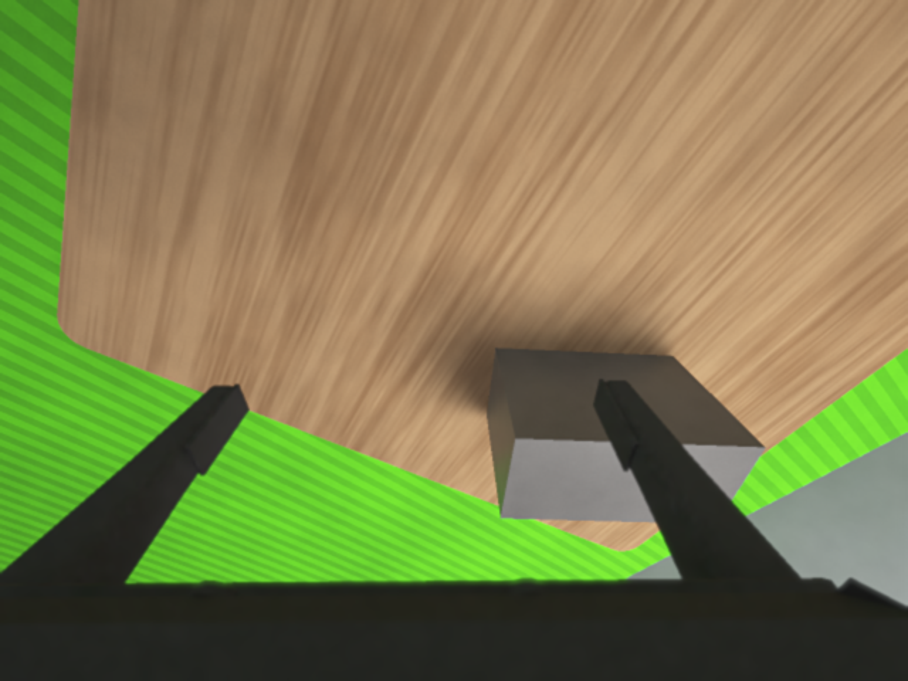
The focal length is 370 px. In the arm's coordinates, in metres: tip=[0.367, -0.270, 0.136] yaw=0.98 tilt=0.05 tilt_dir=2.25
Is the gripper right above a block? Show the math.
Block: pixel (572, 444)
Going straight down, the gripper lands at: (434, 262)
Error right in the image ≈ 0.059 m
Error up in the image ≈ -0.057 m
Image right, in the arm's axes = (cos(yaw), sin(yaw)) = (cos(0.98), sin(0.98)) = (0.557, 0.830)
Image up, in the arm's axes = (-sin(yaw), cos(yaw)) = (-0.830, 0.557)
Move = error right * image right + error up * image up = 0.059 * (0.557, 0.830) + (-0.057) * (-0.830, 0.557) = (0.080, 0.017) m
Target = tip + move = (0.367, -0.270) + (0.080, 0.017) = (0.447, -0.253) m
Distance to move = sqrt(0.080^2 + 0.017^2) = 0.082 m
Lined up (within 0.02 m)? 0.082 >= 0.02, so no
